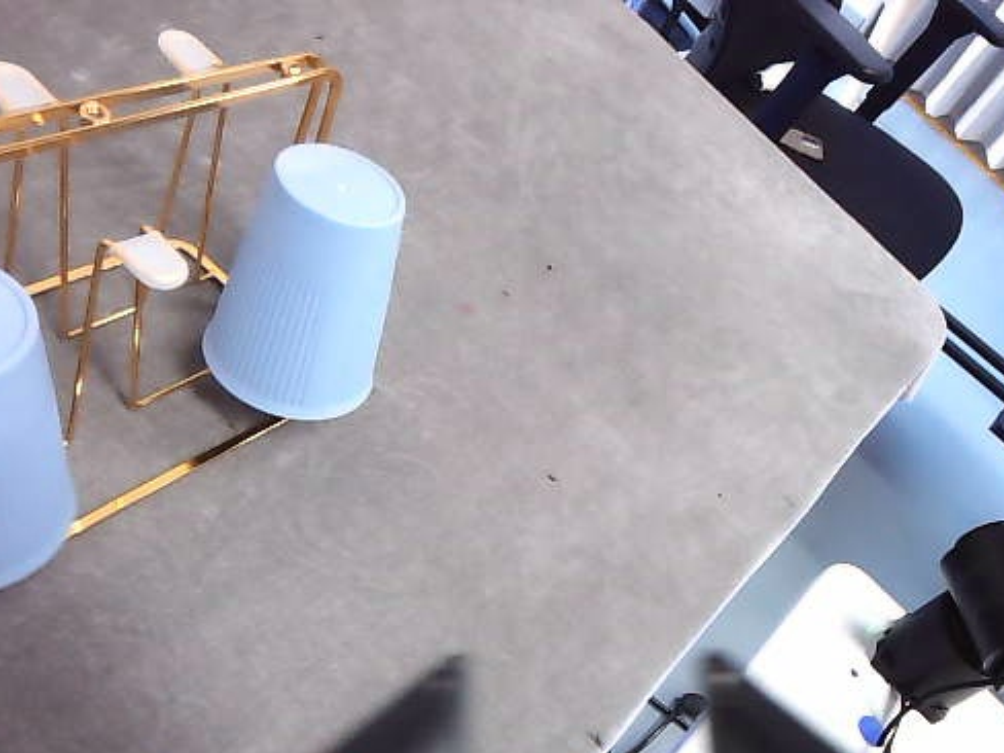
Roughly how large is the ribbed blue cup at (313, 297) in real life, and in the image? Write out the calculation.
Physical span ≈ 12.7 cm
Edge pixels: (268, 412), (368, 159)
Span in the image = √((368 - 268)² + (412 - 159)²) = 272 px
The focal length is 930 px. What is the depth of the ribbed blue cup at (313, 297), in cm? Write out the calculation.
Distance from the camera = focal length × physical span / span in the image = 930 × 12.7 / 272 = 43.4 cm
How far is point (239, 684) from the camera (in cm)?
42.1
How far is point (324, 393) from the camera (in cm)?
45.2
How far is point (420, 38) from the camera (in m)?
0.756
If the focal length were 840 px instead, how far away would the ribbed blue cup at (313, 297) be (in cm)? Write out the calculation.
Distance from the camera = focal length × physical span / span in the image = 840 × 12.7 / 272 = 39.2 cm
